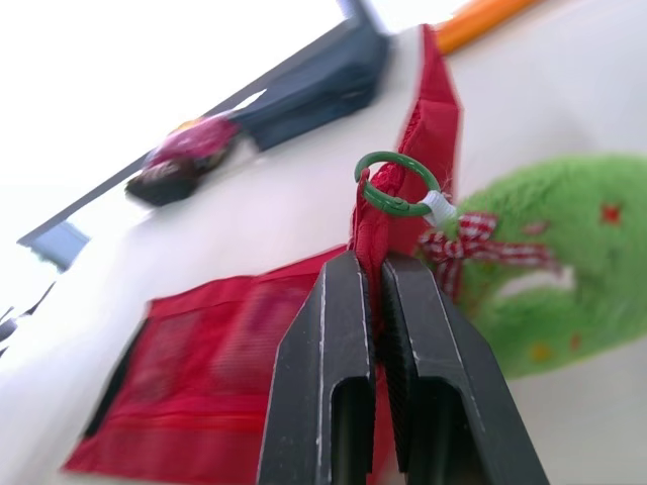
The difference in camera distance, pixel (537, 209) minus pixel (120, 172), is -95 cm.
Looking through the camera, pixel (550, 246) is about 11 cm away.
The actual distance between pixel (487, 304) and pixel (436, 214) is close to 4 cm.
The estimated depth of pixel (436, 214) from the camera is 10 cm.
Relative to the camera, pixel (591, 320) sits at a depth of 12 cm.
